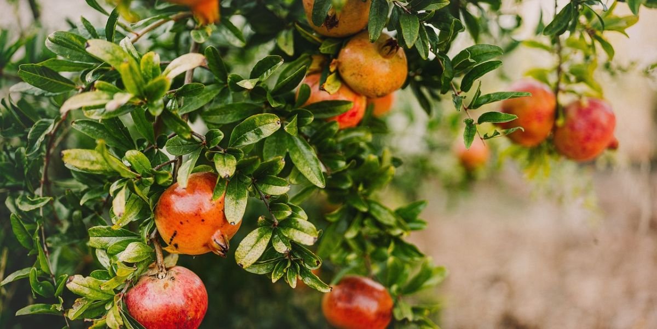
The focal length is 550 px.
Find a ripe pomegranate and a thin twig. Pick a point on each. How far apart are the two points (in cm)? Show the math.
Ripe pomegranate: at (194, 217), depth: about 51.8 cm
Thin twig: at (462, 104), depth: about 58.6 cm
Gap in the image plane: about 29.3 cm
Depth gap = 58.6 - 51.8 = 6.8 cm
Straight-line distance = sqrt(gap in the image plane^2 + depth gap^2) = sqrt(29.3^2 + 6.8^2) = 30.1 cm
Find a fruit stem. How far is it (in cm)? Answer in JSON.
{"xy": [158, 255], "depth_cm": 54.4}
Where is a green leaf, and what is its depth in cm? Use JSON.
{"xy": [101, 132], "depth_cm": 53.8}
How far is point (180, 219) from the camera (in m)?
0.517
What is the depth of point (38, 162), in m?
0.646
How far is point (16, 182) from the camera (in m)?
0.657
